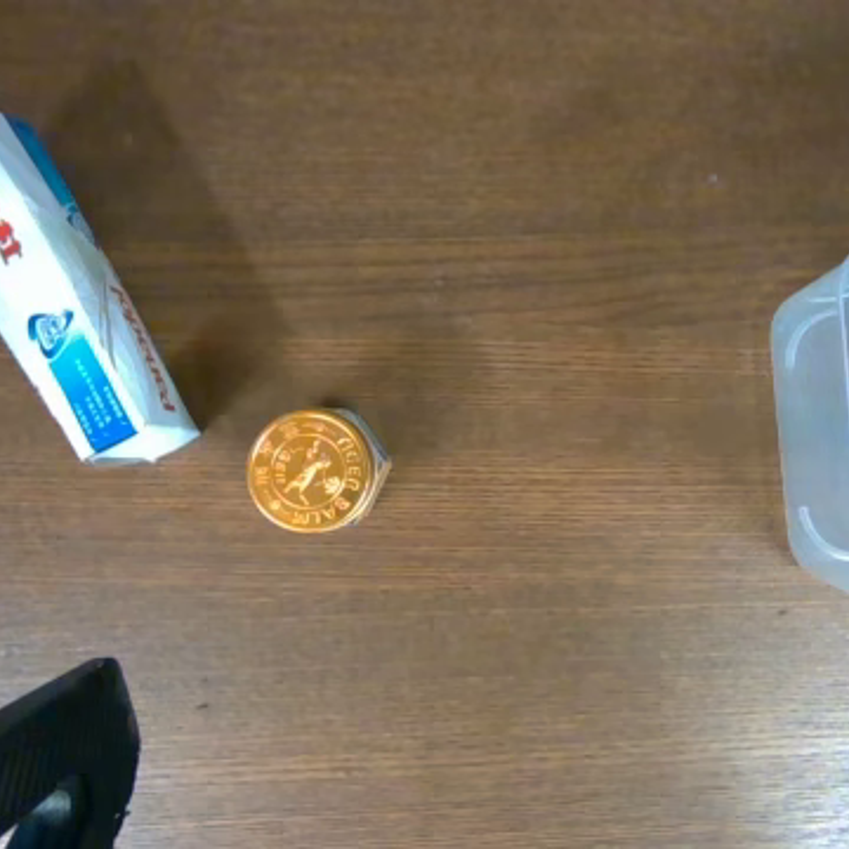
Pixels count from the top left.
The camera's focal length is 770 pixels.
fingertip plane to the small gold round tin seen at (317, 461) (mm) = 138
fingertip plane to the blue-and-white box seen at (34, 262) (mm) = 168
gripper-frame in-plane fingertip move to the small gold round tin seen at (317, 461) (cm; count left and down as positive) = (+6.0, +4.2)
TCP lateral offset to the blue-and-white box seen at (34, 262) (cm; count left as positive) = +15.1
